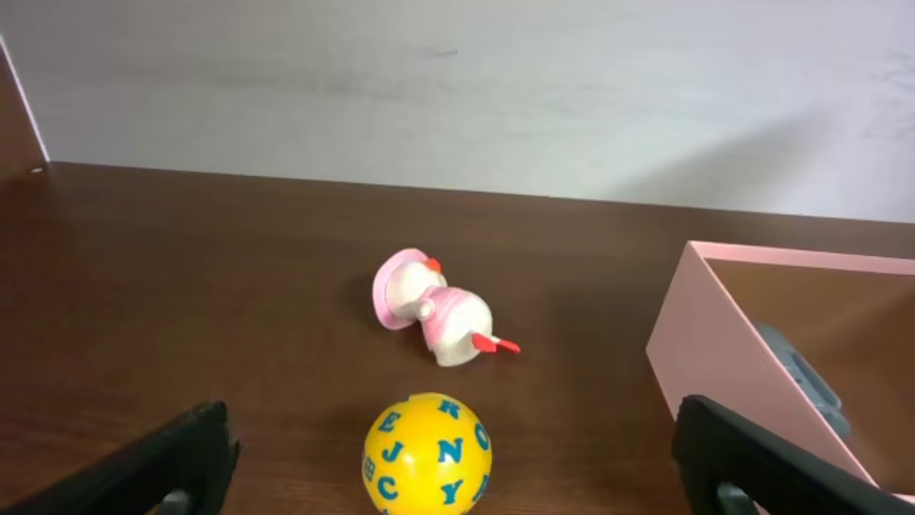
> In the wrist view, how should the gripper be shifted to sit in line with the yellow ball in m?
left: 0.015 m, down: 0.110 m
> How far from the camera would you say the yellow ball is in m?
approximately 0.222 m
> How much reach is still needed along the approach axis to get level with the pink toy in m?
approximately 0.231 m
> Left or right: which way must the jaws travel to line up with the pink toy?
left
